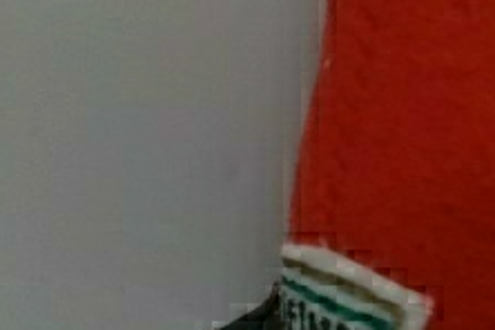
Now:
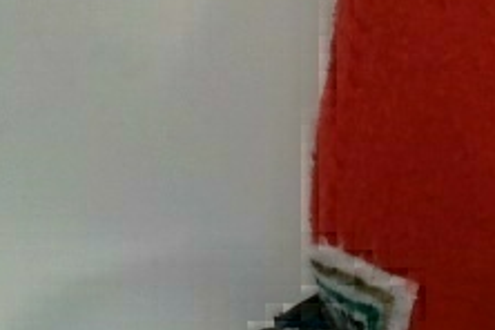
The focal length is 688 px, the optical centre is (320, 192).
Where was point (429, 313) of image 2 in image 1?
moved
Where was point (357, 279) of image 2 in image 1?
moved
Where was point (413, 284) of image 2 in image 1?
moved
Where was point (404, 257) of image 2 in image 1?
moved
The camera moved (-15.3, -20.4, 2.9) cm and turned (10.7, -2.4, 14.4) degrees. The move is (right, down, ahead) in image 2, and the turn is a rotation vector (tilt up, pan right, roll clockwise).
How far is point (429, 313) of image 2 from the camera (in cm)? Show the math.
Match in image 1: it moved, so can't triangulate
Estimated depth ≈ 13.6 cm
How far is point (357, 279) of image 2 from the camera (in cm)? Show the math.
Match in image 1: it moved, so can't triangulate
Estimated depth ≈ 14.0 cm
